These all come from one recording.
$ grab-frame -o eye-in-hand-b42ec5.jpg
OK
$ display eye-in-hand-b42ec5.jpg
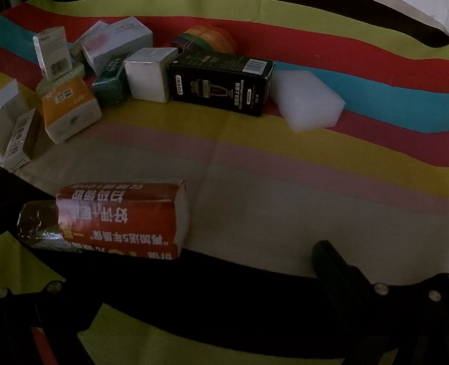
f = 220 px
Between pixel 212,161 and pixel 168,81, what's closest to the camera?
Pixel 212,161

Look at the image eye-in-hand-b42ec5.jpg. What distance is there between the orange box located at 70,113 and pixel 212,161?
About 126 millimetres

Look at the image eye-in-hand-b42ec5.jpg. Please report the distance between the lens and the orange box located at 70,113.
About 146 millimetres

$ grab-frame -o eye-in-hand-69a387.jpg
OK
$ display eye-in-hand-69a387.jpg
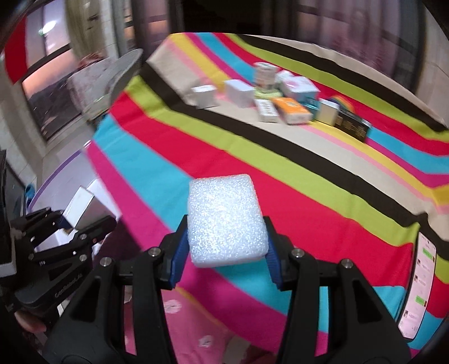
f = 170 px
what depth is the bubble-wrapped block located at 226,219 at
About 104 millimetres

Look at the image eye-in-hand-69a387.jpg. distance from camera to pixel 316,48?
About 355 millimetres

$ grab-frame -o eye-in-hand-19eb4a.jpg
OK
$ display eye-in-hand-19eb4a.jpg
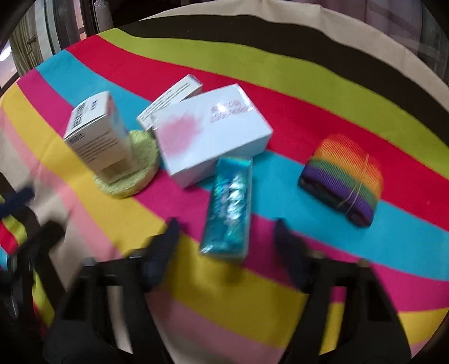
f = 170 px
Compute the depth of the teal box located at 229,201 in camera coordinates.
About 103 millimetres

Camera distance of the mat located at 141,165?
About 142 millimetres

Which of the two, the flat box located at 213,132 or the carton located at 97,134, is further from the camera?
The flat box

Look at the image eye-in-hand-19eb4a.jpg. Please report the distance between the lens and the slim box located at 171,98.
About 151 millimetres

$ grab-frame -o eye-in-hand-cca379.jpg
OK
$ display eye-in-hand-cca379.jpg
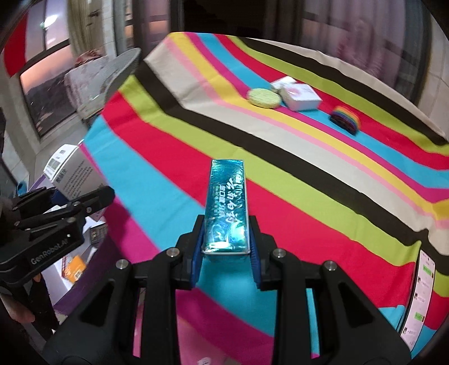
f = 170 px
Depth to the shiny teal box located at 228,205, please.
About 107 millimetres

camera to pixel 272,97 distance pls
About 368 millimetres

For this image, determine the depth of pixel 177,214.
About 174 millimetres

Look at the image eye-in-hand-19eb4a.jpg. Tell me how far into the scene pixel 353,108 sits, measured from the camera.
About 132 millimetres

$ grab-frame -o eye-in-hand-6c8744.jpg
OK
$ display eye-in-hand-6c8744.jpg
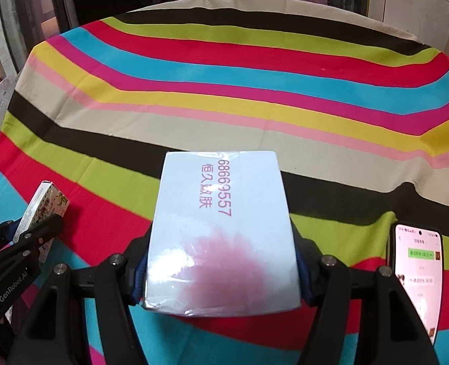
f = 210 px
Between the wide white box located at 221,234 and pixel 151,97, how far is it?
About 304 millimetres

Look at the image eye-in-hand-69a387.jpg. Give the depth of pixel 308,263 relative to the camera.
About 66 millimetres

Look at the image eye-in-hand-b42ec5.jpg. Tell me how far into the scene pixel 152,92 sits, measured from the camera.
About 181 millimetres

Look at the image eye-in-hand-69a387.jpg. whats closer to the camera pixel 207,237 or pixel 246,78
Pixel 207,237

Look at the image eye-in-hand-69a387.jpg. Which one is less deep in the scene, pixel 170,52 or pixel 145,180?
Pixel 145,180

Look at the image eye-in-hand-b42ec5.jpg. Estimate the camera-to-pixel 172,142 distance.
About 160 millimetres

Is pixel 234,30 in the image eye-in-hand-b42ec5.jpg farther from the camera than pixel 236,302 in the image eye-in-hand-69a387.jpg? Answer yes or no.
Yes

